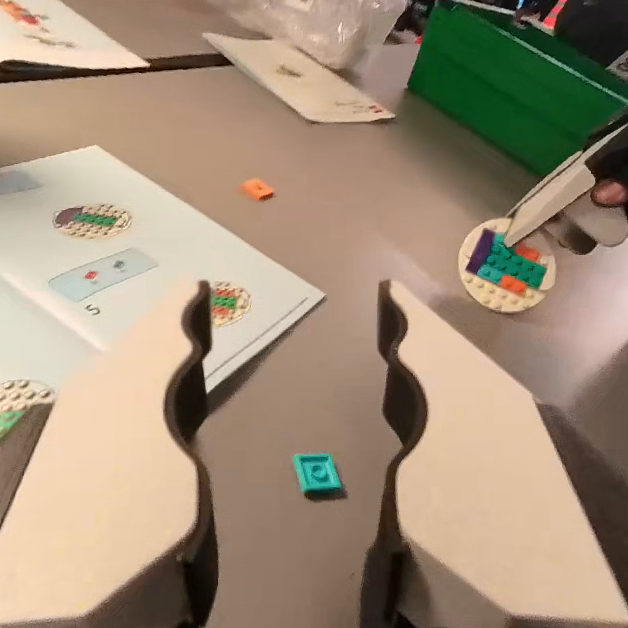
distance from the surface at (x=270, y=291) to the surface at (x=170, y=308) = 187mm
distance from the surface at (x=38, y=463) to the surface at (x=148, y=107) = 394mm
distance from the surface at (x=603, y=141) to the surface at (x=41, y=76) = 381mm
the surface at (x=270, y=291)-the surface at (x=148, y=107) closer to camera = The surface at (x=270, y=291)
more distant: the surface at (x=38, y=463) or the surface at (x=41, y=76) = The surface at (x=41, y=76)
sensor-to-surface at (x=603, y=141) distance = 371mm
